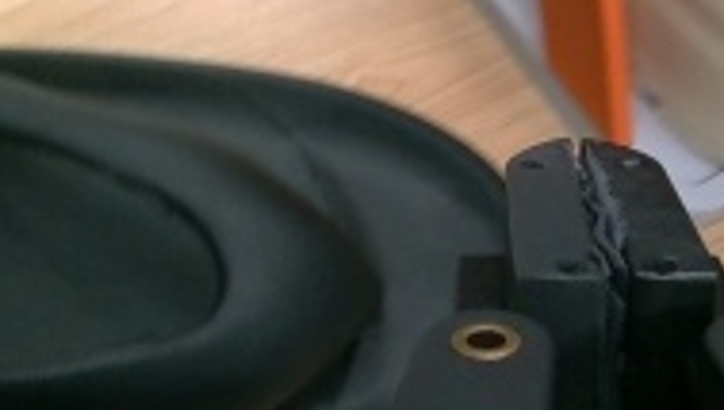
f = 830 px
The depth at the spot at <722, 335> is 7.2 centimeters.
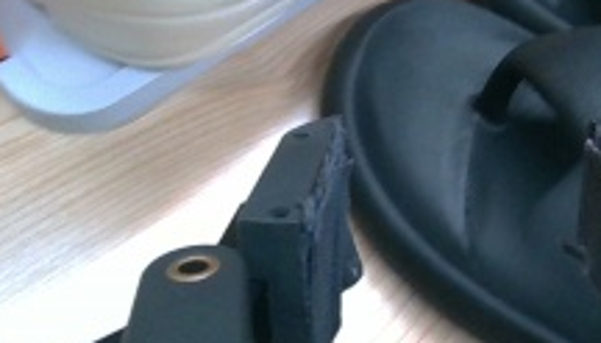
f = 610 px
The depth at the spot at <254, 146> is 20.8 centimeters.
